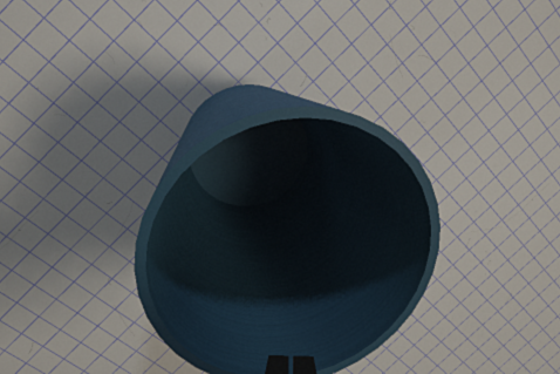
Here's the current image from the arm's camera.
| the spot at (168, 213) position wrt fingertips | 1.7 in left, then 0.4 in up, then 2.1 in forward |
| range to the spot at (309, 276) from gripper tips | 2.7 in |
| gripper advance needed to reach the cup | 3.7 in |
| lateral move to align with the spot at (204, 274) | 1.3 in left |
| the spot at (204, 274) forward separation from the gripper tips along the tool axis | 2.2 in |
